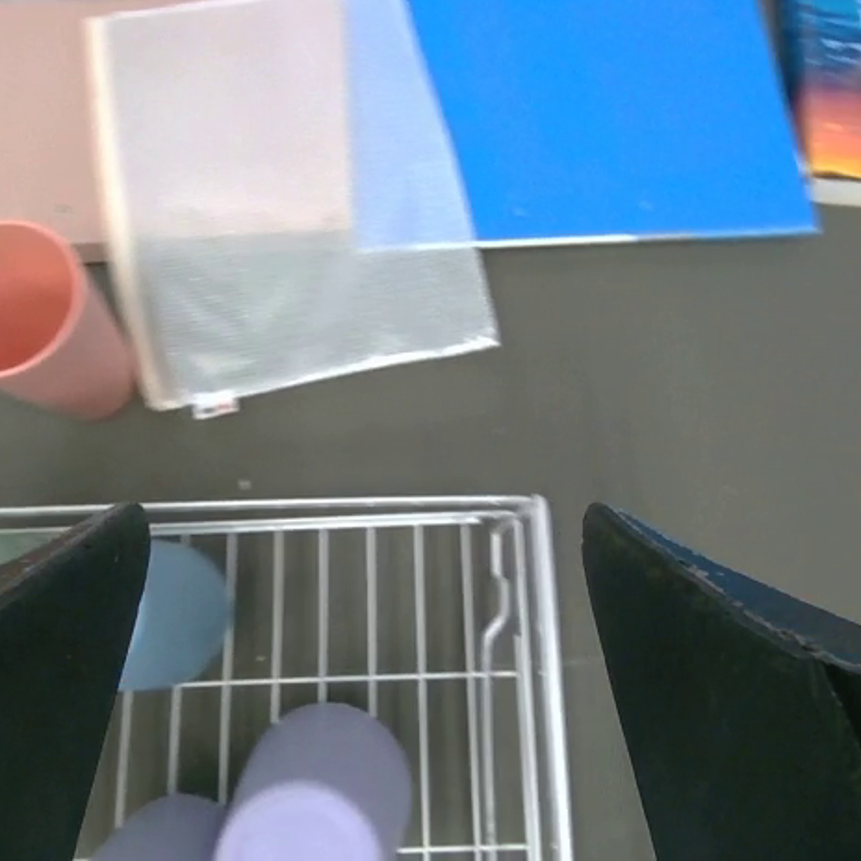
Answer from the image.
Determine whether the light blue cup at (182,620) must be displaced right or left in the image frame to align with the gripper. right
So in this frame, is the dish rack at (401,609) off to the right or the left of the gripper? right
